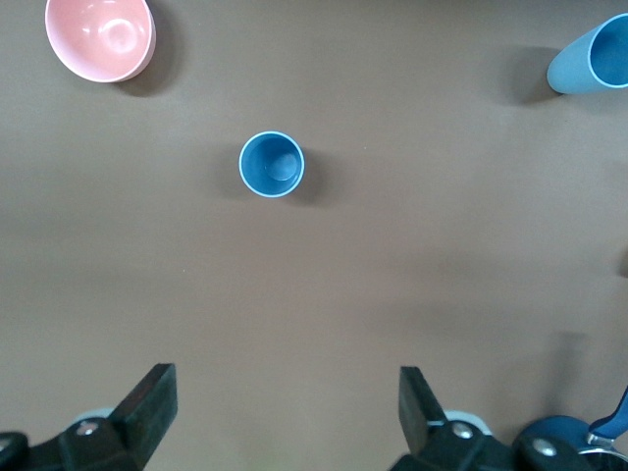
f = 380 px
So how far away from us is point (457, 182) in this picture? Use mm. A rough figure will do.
The camera is separated from point (457, 182) by 561 millimetres.
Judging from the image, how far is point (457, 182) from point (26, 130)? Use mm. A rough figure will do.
In the real scene, point (457, 182) and point (26, 130) are separated by 646 millimetres, point to point.
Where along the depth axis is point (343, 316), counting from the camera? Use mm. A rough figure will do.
By my estimate, point (343, 316) is 608 millimetres from the camera.
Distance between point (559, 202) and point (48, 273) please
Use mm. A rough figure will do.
From point (559, 202) to point (48, 273) it is 803 millimetres.
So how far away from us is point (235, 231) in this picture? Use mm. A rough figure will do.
Point (235, 231) appears at a camera distance of 584 millimetres.
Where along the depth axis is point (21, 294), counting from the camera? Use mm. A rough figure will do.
The camera is separated from point (21, 294) by 613 millimetres.
